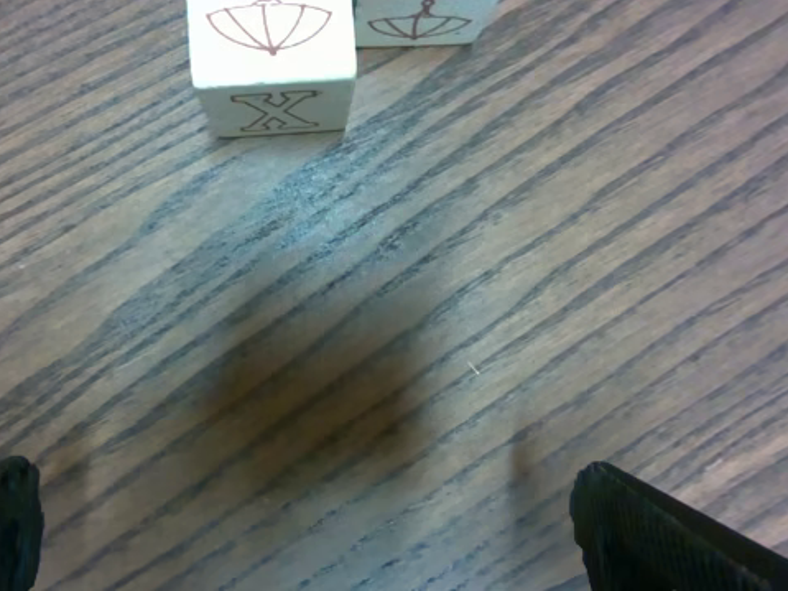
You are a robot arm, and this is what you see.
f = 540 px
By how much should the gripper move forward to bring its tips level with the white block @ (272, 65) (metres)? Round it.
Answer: About 0.03 m.
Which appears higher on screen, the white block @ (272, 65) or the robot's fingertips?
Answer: The white block @ (272, 65).
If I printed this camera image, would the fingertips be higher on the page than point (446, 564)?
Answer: Yes.
